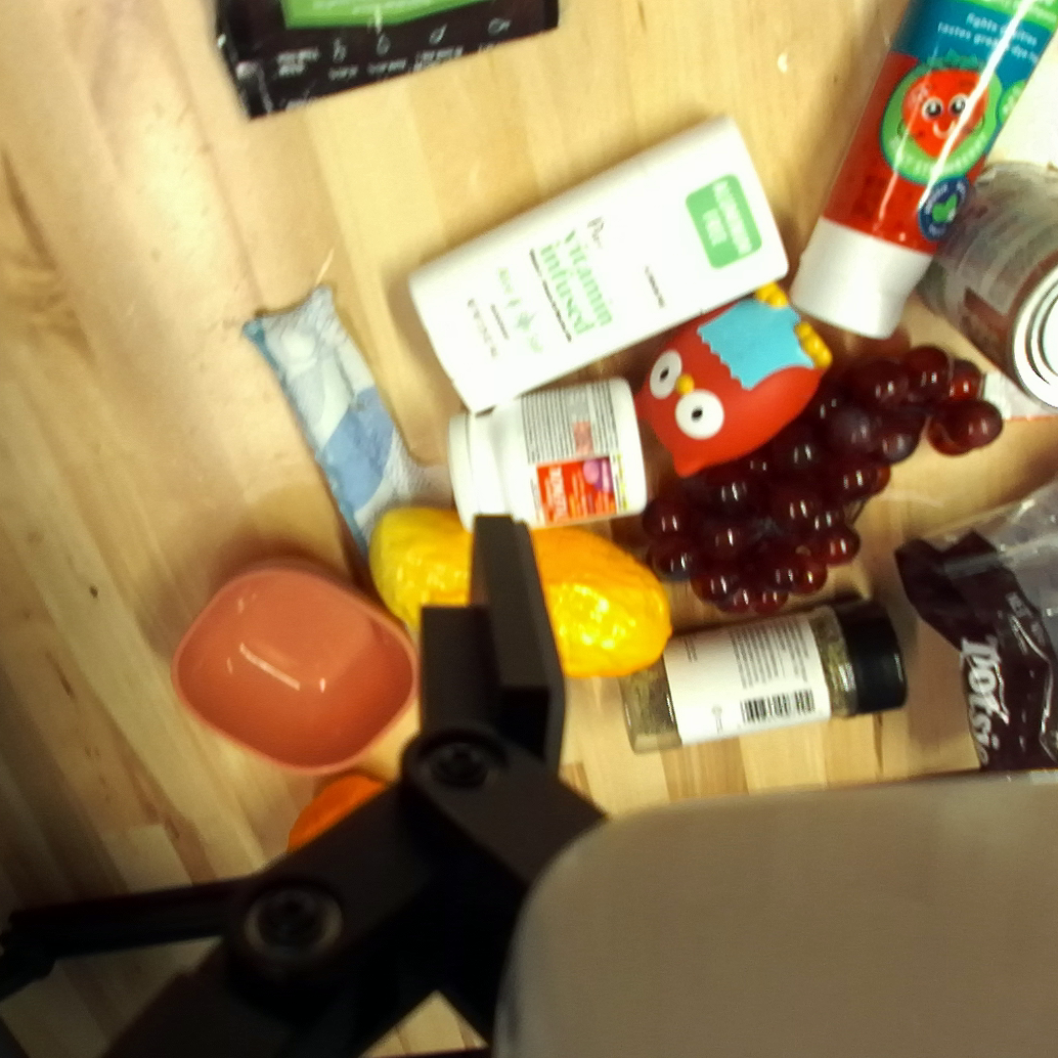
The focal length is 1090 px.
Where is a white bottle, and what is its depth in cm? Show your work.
Pixel: (646, 247)
Edges: (431, 343), (763, 191)
Span in pixels = √((763 - 431)² + (343 - 191)²) = 365 px
Actual span ≈ 11.5 cm
Distance = focal length × actual span / span in pixels = 1090 × 11.5 / 365 = 34.3 cm
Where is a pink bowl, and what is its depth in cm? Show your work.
Pixel: (298, 658)
Edges: (207, 605), (383, 732)
Span in pixels = √((383 - 207)² + (732 - 605)²) = 217 px
Actual span ≈ 9.2 cm
Distance = focal length × actual span / span in pixels = 1090 × 9.2 / 217 = 46.2 cm
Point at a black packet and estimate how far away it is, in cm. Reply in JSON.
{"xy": [304, 47], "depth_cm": 34.8}
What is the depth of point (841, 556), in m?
0.402
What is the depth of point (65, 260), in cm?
40.1
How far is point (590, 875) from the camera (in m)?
0.074
